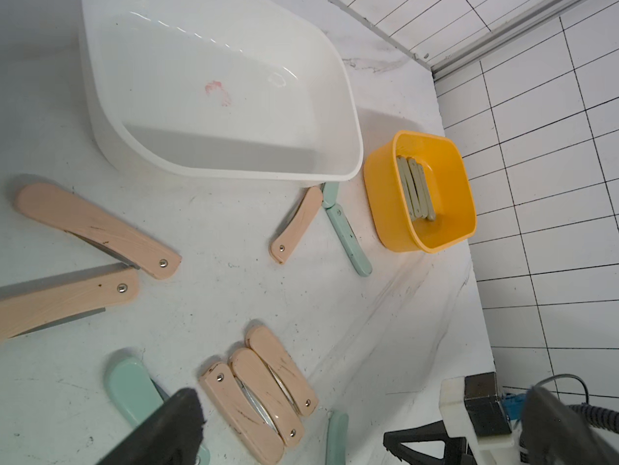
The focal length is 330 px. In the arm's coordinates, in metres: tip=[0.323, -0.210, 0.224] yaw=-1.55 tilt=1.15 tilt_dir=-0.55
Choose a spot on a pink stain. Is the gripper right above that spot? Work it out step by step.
Pink stain: pixel (215, 85)
Going straight down, the gripper lands at: (117, 384)
Error right in the picture ≈ 0.021 m
Error up in the picture ≈ 0.243 m
Picture right, in the arm's axes = (cos(yaw), sin(yaw)) = (cos(-1.55), sin(-1.55)) = (0.021, -1.000)
Picture up, in the arm's axes = (-sin(yaw), cos(yaw)) = (1.000, 0.021)
Move = error right × picture right + error up × picture up = 0.021 × (0.021, -1.000) + 0.243 × (1.000, 0.021) = (0.243, -0.016) m
Goal = tip + move = (0.323, -0.210) + (0.243, -0.016) = (0.566, -0.226) m
Length of the move = √(0.243² + (-0.016)²) = 0.244 m
Lined up (within 0.02 m)? 0.244 ≥ 0.02, so no
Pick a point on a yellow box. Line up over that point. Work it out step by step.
Yellow box: pixel (404, 234)
Going straight down, the gripper lands at: (117, 384)
Error right in the picture ≈ 0.275 m
Error up in the picture ≈ 0.158 m
Picture right, in the arm's axes = (cos(yaw), sin(yaw)) = (cos(-1.55), sin(-1.55)) = (0.021, -1.000)
Picture up, in the arm's axes = (-sin(yaw), cos(yaw)) = (1.000, 0.021)
Move = error right × picture right + error up × picture up = 0.275 × (0.021, -1.000) + 0.158 × (1.000, 0.021) = (0.164, -0.272) m
Goal = tip + move = (0.323, -0.210) + (0.164, -0.272) = (0.487, -0.482) m
Length of the move = √(0.164² + (-0.272)²) = 0.318 m
Lined up before moving (within 0.02 m)? 0.318 ≥ 0.02, so no
